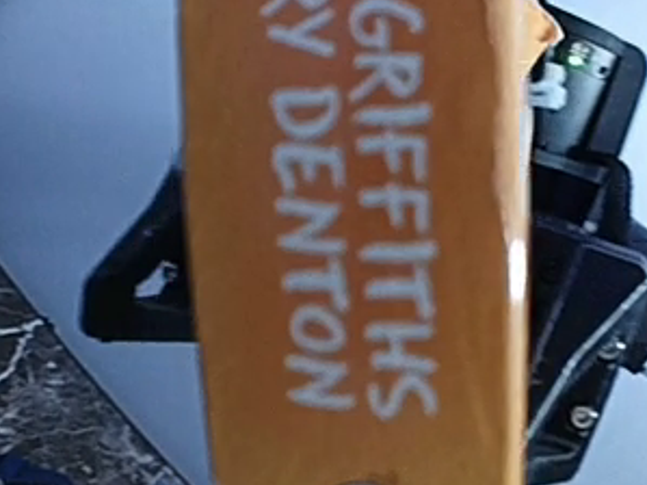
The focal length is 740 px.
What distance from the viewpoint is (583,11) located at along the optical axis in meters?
0.622

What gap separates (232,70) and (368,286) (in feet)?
0.053

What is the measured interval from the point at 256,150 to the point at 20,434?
53.6cm

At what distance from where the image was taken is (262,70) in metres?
0.045

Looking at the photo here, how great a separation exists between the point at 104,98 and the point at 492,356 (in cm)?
70.2

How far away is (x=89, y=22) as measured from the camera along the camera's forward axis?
688 mm

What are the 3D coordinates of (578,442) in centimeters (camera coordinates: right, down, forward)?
(7.3, 5.7, 19.9)

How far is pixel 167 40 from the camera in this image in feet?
2.242

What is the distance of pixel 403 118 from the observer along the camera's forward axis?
0.044 m

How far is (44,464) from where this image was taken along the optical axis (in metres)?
0.508

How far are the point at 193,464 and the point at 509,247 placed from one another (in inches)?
28.63

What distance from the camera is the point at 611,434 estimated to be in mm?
683

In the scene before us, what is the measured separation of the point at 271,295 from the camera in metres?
0.047

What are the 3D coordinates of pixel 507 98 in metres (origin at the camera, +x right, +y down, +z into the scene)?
(0.011, -0.009, 0.044)

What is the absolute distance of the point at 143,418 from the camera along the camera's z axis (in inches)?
28.42

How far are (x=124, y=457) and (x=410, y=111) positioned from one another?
616 millimetres

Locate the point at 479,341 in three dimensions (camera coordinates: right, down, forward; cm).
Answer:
(1.0, 0.6, 4.6)
